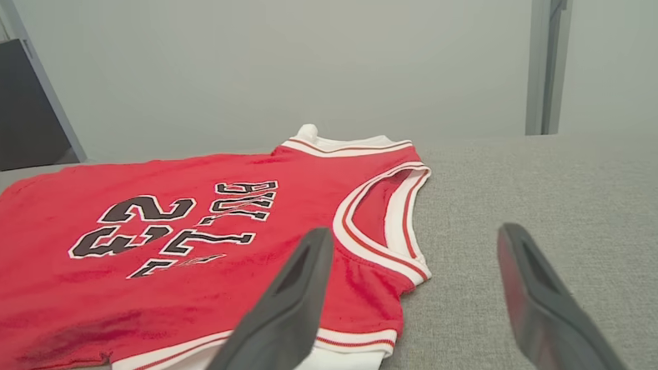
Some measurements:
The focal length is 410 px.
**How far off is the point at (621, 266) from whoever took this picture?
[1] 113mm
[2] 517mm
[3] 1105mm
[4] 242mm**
4

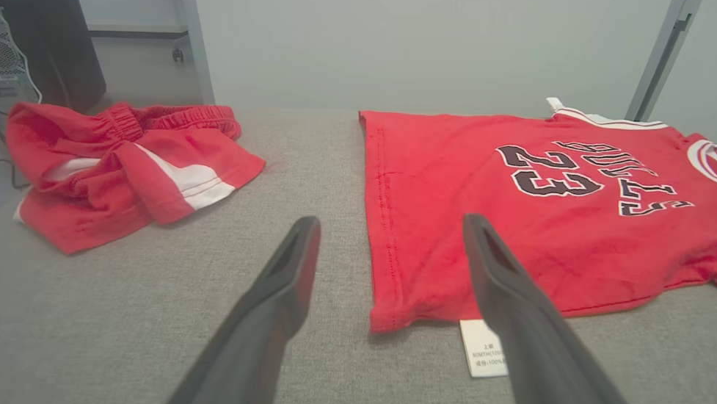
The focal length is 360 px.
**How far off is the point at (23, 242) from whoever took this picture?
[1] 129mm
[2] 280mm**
2

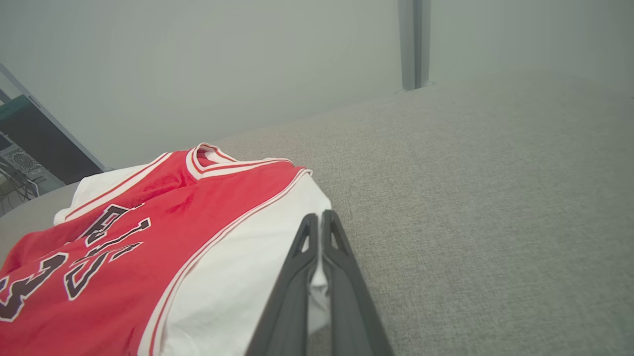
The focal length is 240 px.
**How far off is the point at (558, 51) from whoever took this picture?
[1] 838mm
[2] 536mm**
2

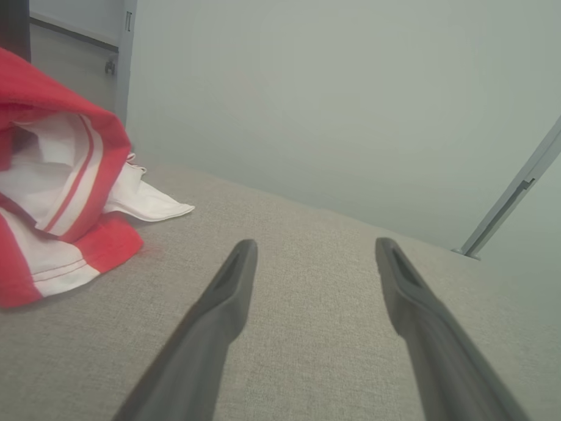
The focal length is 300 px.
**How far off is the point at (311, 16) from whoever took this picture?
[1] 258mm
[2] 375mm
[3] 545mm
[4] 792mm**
3

